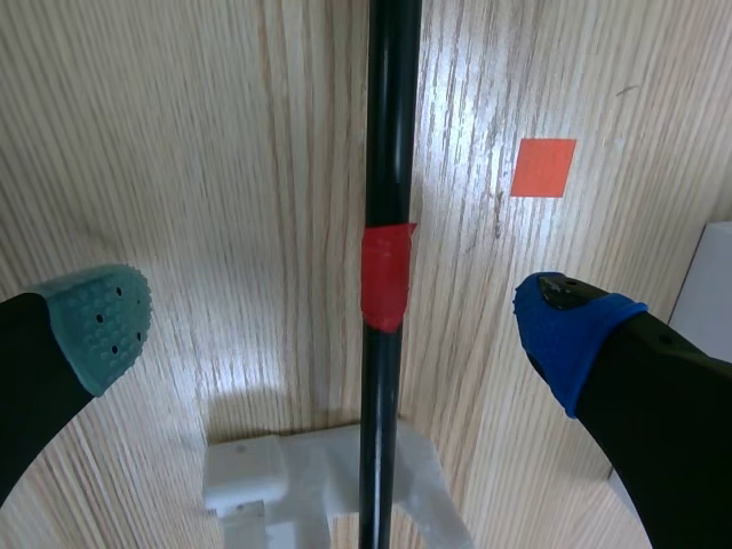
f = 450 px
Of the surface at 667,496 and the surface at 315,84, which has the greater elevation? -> The surface at 667,496
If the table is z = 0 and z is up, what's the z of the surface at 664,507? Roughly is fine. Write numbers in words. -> Ninety-two millimetres
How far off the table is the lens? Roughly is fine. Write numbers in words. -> One hundred twenty-two millimetres
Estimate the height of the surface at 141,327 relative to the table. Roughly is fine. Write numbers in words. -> Twenty-five millimetres
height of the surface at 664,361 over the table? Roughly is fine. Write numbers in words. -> Eighty-one millimetres
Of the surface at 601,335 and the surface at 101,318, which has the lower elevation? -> The surface at 101,318
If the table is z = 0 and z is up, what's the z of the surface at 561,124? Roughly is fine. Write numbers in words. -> Zero millimetres
